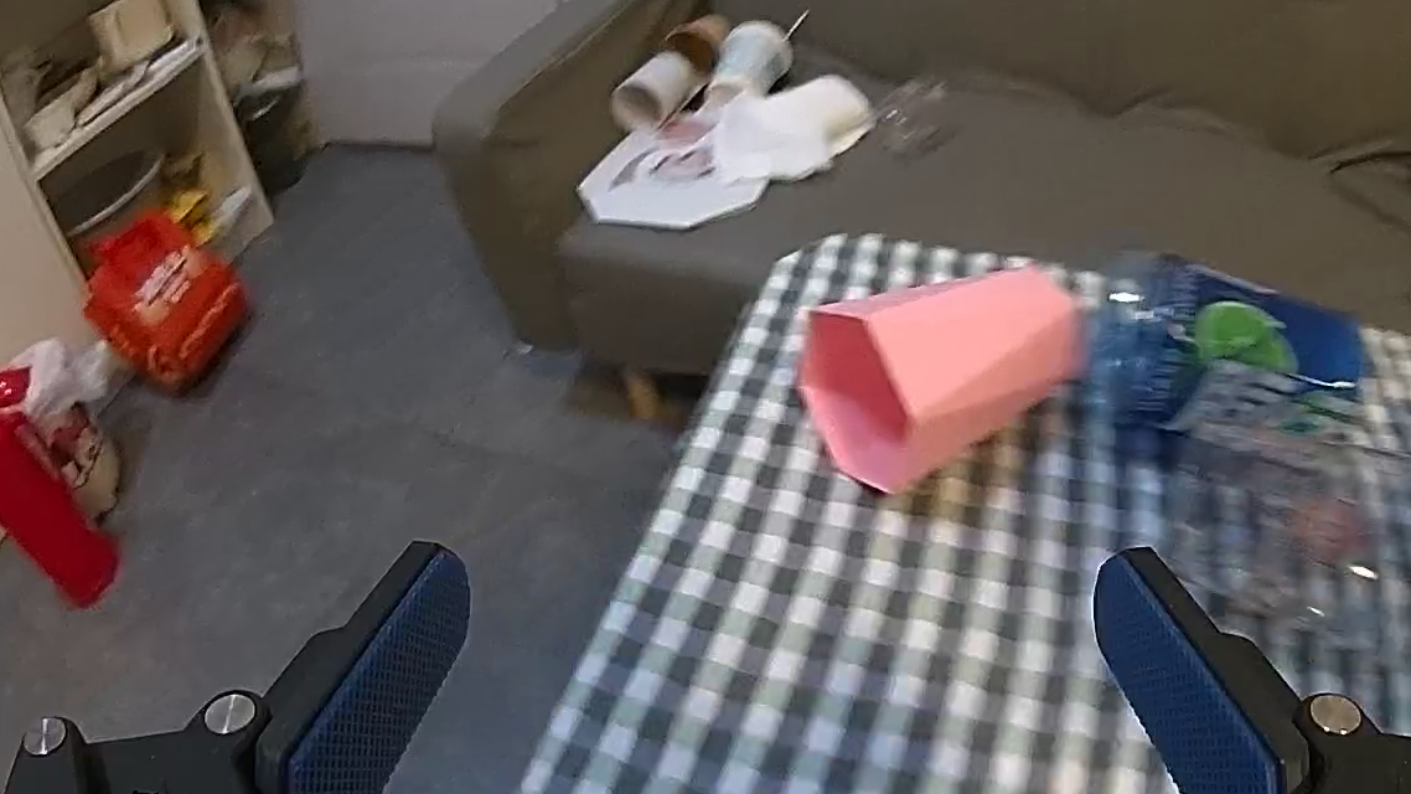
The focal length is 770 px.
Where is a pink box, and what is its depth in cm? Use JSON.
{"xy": [915, 372], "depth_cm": 24.1}
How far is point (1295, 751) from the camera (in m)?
0.059
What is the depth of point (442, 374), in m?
1.062
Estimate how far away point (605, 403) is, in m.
1.005
